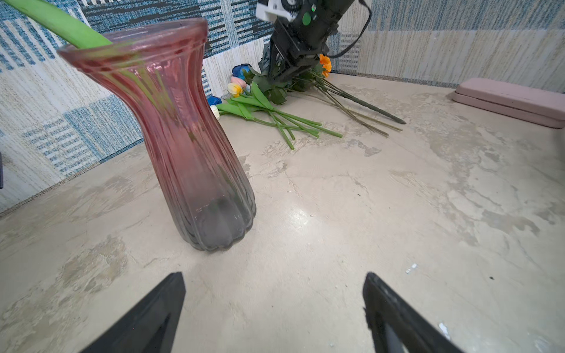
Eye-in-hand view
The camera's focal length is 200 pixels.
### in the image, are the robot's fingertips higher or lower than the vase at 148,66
lower

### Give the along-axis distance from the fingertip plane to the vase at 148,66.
~7.5 centimeters

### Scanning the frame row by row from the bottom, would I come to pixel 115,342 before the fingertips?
yes

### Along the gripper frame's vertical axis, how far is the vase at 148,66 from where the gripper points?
up 8.7 centimeters

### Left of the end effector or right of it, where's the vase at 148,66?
left

